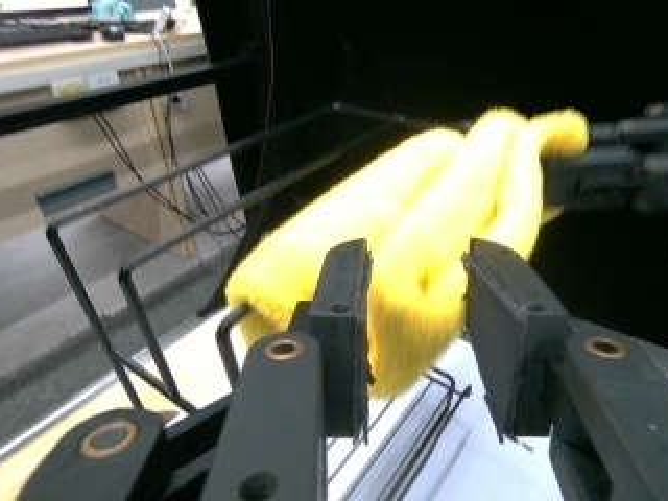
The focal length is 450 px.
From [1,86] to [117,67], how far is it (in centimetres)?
27.7

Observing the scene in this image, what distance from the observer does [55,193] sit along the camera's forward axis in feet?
4.231

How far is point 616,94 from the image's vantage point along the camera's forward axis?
34.09 inches

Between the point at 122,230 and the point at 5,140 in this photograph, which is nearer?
the point at 5,140

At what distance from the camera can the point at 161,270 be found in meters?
1.643

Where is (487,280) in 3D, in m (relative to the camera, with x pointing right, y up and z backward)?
(0.031, -0.006, -0.088)

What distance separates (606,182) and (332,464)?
0.307 m

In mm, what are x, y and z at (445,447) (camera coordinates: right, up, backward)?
(96, -170, -382)

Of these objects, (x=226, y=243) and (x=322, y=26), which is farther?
(x=226, y=243)

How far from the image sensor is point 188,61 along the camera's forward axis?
4.680 ft

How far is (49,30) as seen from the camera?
1.321 meters

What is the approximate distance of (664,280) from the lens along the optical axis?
0.933 m

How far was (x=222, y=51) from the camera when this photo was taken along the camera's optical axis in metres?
1.199

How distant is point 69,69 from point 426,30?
0.891 m

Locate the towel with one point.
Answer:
[420,241]

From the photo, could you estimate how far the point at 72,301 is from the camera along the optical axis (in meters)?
1.521

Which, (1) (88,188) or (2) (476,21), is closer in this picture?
(2) (476,21)

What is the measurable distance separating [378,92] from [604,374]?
4.103 feet
